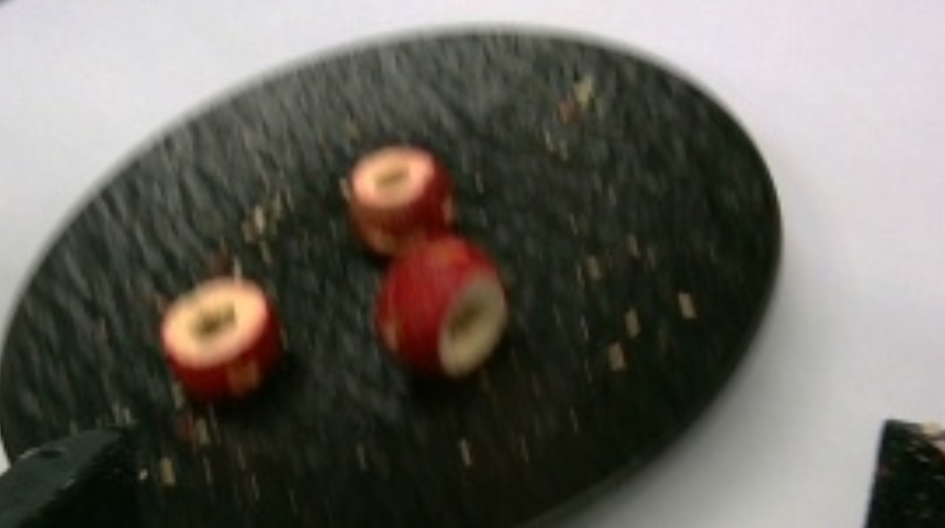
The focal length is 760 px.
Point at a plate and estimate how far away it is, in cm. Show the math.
Location: (673, 218)
Endpoints: (5, 446), (763, 167)
Apparent size = √((763 - 5)² + (446 - 167)²) = 808 px
Real size ≈ 20.0 cm
Distance from the camera = focal length × real size / apparent size = 760 × 20.0 / 808 = 18.8 cm
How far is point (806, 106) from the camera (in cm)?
23.4
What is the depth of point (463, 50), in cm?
25.7
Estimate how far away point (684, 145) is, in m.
0.20
